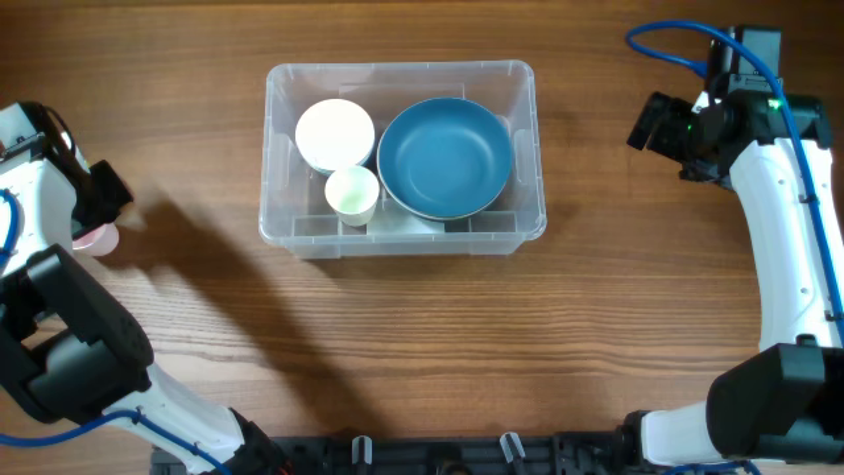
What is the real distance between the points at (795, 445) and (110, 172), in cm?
81.0
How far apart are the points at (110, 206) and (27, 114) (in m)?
0.153
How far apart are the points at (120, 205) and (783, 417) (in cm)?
77.0
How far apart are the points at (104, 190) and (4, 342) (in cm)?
37.1
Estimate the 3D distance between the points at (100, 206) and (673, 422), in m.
0.723
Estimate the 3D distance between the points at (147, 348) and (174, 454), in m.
0.159
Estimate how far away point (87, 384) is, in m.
0.479
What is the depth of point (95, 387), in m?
0.483
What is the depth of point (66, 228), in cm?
56.2
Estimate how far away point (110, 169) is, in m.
0.797
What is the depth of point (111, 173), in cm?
79.6
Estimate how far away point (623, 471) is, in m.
0.737
